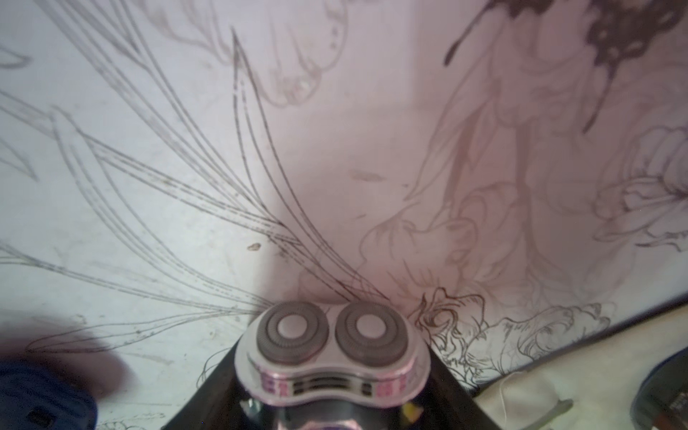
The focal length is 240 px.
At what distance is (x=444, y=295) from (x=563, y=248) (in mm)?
43

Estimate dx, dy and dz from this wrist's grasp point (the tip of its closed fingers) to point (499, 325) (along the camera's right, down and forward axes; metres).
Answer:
(0.070, -0.005, 0.006)

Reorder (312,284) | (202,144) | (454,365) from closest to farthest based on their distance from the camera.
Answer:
(202,144)
(312,284)
(454,365)

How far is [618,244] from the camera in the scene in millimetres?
84

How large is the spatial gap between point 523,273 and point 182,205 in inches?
4.55

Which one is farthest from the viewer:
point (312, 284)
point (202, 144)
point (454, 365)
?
point (454, 365)

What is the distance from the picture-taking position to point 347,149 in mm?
63

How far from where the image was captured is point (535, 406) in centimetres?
11.6

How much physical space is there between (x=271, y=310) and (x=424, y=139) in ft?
0.21

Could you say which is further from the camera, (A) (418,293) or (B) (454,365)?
(B) (454,365)

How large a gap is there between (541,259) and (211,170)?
111 millimetres

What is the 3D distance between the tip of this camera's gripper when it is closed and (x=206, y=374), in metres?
0.06

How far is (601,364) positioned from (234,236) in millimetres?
160

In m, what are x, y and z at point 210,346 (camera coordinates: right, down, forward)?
(-0.049, 0.051, 0.097)

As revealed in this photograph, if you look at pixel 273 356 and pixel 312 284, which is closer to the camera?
pixel 273 356

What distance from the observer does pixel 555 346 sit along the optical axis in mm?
105

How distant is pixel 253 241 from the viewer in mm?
74

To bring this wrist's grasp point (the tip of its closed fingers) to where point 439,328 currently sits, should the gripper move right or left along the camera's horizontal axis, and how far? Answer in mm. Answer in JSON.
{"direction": "right", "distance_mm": 44}

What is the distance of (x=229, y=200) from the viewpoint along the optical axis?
6.7 cm

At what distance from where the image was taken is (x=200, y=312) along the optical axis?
87 millimetres

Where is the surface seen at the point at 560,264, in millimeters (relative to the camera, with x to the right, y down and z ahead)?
(83, 18, 87)

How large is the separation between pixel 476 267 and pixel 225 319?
93mm

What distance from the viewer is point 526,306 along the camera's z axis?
9.7 cm

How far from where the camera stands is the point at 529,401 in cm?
11.4

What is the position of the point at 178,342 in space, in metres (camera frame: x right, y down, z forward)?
(-0.060, 0.048, 0.094)

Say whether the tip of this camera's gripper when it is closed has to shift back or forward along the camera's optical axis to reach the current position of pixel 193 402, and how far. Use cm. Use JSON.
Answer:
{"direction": "back", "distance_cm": 3.5}

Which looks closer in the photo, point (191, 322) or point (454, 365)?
point (191, 322)
